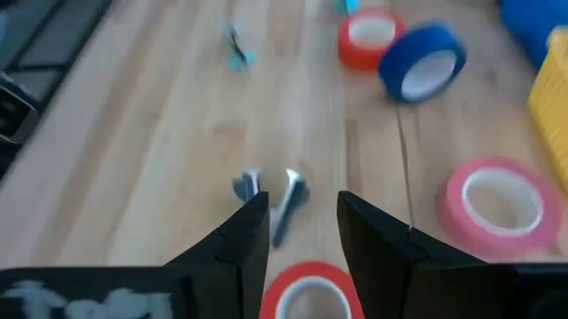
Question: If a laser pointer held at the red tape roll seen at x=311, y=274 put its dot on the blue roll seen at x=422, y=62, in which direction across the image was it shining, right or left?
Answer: right

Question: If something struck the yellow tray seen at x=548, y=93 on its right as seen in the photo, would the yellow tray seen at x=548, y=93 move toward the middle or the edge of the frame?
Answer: the middle

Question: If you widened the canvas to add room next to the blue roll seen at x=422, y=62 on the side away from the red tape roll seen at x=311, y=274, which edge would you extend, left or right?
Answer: right

